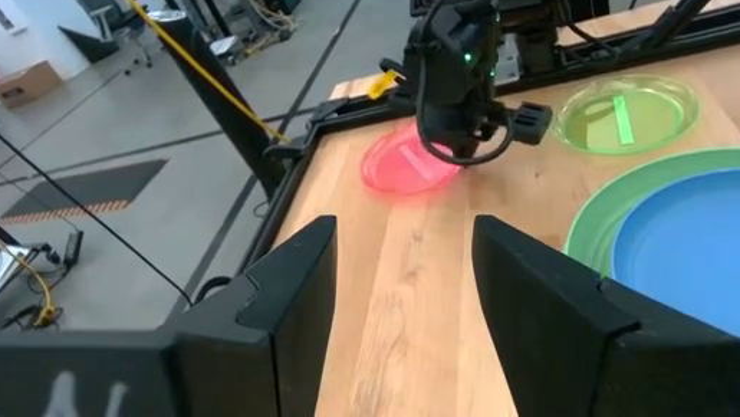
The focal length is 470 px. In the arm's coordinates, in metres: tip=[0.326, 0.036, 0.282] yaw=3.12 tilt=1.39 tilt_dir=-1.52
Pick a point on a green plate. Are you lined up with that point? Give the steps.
Green plate: pixel (605, 210)
Where the gripper would land if it went straight down: below the image
Error right in the image ≈ 0.127 m
Error up in the image ≈ 0.249 m
Image right, in the arm's axes = (cos(yaw), sin(yaw)) = (cos(3.12), sin(3.12)) = (-1.000, 0.022)
Image up, in the arm's axes = (-sin(yaw), cos(yaw)) = (-0.022, -1.000)
Move = error right × image right + error up × image up = 0.127 × (-1.000, 0.022) + 0.249 × (-0.022, -1.000) = (-0.132, -0.246) m
New position = tip + move = (0.326, 0.036) + (-0.132, -0.246) = (0.194, -0.210) m
Length of the move = √((-0.132)² + (-0.246)²) = 0.279 m
Lined up (within 0.02 m)? 0.279 ≥ 0.02, so no
